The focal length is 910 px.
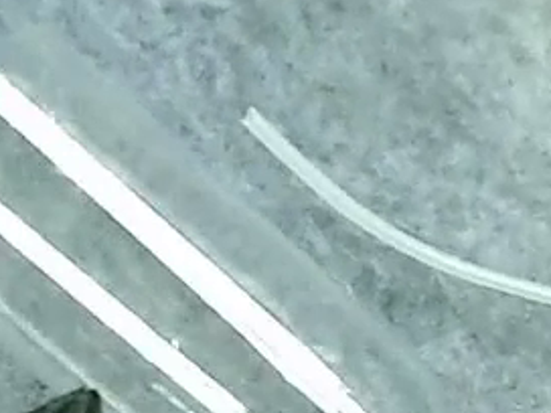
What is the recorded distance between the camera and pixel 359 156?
172mm

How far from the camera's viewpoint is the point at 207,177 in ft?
0.545

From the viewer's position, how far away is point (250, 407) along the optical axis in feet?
0.541

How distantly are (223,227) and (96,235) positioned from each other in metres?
0.023

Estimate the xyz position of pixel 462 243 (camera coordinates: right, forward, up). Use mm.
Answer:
(35, 174, -7)

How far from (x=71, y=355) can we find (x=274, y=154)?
0.052 meters

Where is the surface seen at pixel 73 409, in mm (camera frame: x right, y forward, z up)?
(-26, 116, -26)

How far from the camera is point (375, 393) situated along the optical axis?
0.556 ft

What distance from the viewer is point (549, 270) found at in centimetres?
17.7

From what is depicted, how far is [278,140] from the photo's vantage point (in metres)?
0.169

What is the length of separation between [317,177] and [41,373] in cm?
6.1

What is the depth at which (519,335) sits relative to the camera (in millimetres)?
175

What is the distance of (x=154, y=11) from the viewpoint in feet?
0.545

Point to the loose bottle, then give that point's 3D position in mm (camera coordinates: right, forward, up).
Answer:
(152,298), at (-22, 163, -17)
